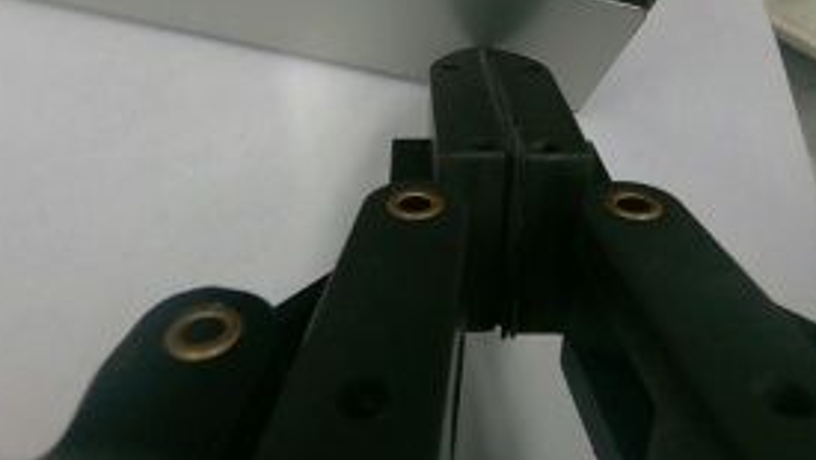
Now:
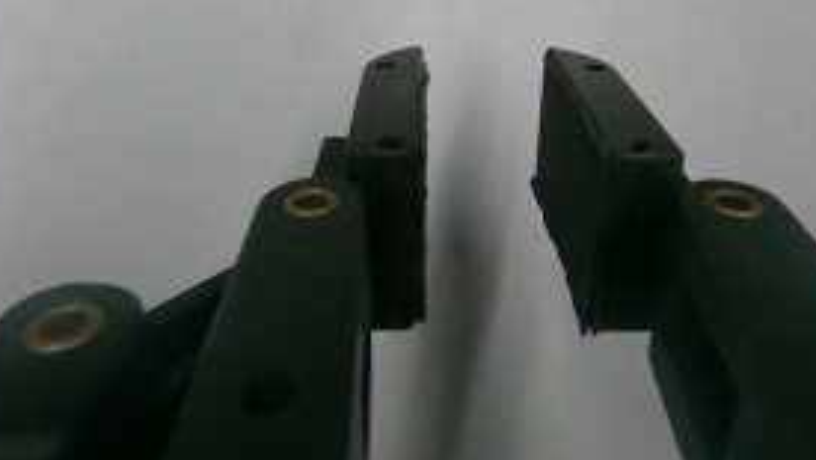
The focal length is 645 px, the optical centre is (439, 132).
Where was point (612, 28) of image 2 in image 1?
hidden
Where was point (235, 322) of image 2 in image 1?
on the gripper
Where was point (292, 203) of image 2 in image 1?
on the gripper
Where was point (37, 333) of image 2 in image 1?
on the gripper
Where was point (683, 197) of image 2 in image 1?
on the gripper
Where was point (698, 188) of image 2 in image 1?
on the gripper
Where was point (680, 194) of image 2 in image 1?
on the gripper
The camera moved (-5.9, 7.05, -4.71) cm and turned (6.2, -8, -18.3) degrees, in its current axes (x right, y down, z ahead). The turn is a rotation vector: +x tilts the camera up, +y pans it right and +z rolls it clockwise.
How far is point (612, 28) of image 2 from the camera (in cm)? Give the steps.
In image 1: hidden, so can't triangulate
Depth: about 13.7 cm
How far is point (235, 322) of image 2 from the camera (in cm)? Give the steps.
In image 1: it moves with the camera, so can't triangulate
Depth: about 5.8 cm
